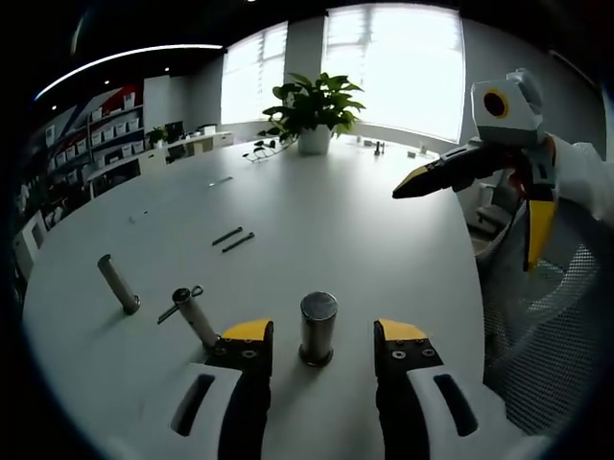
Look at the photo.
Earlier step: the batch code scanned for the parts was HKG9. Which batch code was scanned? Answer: The scanned batch code was HKG9.
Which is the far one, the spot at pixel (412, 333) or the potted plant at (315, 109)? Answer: the potted plant at (315, 109)
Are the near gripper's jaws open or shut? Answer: The near gripper's jaws are open.
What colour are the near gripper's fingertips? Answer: Yellow
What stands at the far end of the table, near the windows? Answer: It is a leafy plant in a pot.
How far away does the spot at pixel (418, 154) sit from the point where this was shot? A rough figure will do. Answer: 115 centimeters
